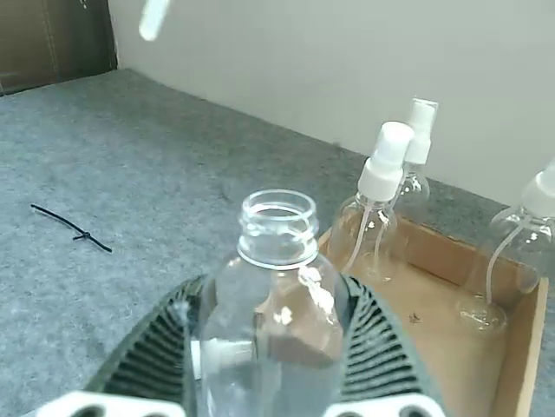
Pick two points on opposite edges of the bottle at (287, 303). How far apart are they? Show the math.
True span ≈ 4.0 cm
Edges: (201, 303), (347, 303)
Span in pixels = 347 - 201 = 146 px
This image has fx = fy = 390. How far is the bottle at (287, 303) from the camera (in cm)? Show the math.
Depth = focal length * true span / span in pixels = 390 * 4.0 / 146 = 10.7 cm
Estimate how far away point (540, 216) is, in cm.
23.2
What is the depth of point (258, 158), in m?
0.483
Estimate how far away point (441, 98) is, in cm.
42.8
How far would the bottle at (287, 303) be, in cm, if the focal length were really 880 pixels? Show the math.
Depth = focal length * true span / span in pixels = 880 * 4.0 / 146 = 24.1 cm
